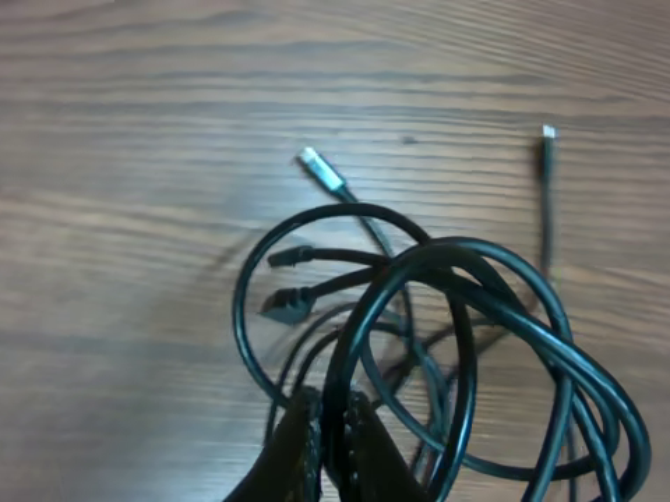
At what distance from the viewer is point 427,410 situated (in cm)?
27.8

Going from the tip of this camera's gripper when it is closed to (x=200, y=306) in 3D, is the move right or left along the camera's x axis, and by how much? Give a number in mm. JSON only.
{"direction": "left", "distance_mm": 74}

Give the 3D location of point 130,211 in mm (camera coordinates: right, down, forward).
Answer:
(-110, -21, 243)

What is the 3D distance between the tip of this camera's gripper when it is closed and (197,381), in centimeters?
17.6

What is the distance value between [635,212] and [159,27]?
0.33m

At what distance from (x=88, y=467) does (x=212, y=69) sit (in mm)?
225

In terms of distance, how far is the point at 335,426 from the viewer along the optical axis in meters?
0.09

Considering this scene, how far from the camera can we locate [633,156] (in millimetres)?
312

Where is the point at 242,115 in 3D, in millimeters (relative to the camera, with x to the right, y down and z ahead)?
(-52, -77, 256)

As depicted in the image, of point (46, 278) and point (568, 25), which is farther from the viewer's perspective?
point (568, 25)

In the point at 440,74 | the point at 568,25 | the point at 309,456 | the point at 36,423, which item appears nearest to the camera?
the point at 309,456

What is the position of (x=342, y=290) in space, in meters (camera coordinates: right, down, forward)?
(0.005, 0.023, 0.268)

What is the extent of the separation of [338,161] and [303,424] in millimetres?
210

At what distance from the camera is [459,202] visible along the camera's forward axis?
284mm

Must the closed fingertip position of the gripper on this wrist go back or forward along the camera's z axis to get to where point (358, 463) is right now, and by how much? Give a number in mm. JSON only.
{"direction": "back", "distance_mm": 32}

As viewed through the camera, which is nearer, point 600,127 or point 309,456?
point 309,456

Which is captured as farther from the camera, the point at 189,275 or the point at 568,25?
the point at 568,25

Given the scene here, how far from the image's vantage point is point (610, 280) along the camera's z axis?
0.31 metres

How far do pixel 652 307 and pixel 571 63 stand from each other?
7.03 inches

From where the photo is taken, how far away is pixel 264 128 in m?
0.26

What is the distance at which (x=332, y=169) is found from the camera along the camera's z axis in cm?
26.5

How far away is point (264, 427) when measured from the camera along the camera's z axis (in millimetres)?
257

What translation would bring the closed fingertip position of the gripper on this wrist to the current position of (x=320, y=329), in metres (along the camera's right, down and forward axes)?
(-0.008, 0.012, 0.169)

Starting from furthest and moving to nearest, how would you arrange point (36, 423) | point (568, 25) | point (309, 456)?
point (568, 25)
point (36, 423)
point (309, 456)

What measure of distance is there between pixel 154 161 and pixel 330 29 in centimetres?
12.7

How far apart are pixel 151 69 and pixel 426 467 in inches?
11.04

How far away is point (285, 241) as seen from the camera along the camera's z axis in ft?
0.85
